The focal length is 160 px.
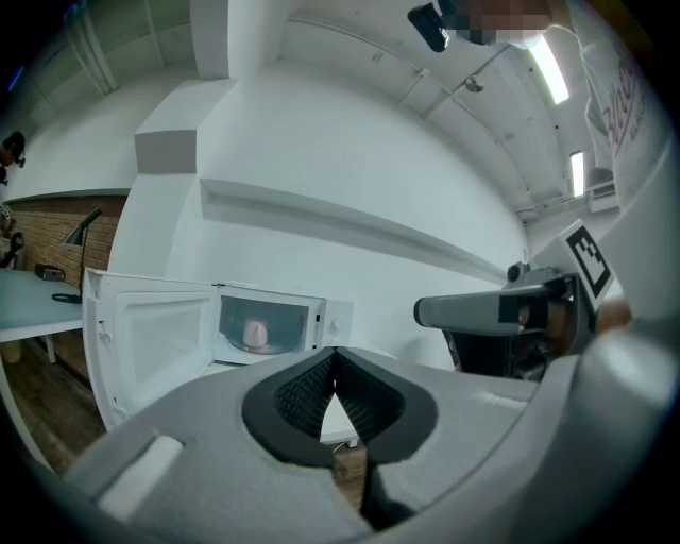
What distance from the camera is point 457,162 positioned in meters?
1.437

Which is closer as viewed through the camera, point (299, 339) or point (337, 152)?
point (299, 339)

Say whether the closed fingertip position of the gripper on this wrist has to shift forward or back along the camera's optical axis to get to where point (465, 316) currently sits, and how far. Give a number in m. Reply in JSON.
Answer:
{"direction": "back", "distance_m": 0.020}

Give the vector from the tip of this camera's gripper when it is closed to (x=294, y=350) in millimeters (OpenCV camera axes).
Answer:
(-154, 221, 391)

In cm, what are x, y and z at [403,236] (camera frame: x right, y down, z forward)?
(47.6, -24.2, 110.5)

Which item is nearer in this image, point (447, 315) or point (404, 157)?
point (447, 315)

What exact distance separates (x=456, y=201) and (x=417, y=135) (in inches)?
30.04

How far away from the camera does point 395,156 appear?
103.0cm

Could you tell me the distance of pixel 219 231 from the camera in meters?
0.742

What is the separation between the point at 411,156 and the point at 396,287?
1089mm

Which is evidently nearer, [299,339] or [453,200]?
[299,339]

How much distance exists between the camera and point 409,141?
1.142 meters

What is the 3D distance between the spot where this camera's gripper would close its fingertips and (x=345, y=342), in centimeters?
44.5

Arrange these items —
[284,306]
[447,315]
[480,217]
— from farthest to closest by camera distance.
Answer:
[480,217], [284,306], [447,315]

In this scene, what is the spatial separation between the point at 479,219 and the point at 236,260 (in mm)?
2261

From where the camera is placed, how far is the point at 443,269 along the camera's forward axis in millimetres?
1252

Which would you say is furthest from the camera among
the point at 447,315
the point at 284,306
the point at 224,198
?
the point at 224,198

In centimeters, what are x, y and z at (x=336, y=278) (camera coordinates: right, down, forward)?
(-0.9, 5.4, 92.8)

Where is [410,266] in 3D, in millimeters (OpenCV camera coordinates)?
(538, -25, 1123)

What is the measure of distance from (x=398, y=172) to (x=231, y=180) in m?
1.058

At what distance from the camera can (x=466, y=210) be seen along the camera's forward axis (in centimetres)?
129.7

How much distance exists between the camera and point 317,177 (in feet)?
2.562

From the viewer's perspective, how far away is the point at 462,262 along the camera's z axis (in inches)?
53.93

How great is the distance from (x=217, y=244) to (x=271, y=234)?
0.991 ft

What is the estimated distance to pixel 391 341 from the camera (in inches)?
39.62

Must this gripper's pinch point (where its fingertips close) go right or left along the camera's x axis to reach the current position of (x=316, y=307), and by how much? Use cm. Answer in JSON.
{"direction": "left", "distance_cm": 8.0}

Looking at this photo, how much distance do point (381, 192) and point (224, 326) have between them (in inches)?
40.82
